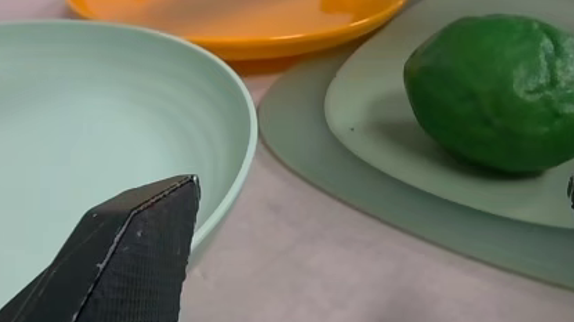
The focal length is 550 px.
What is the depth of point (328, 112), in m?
0.218
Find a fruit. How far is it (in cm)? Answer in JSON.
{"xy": [512, 93], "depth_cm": 16.3}
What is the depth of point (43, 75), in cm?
23.3
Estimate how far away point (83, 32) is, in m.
0.242
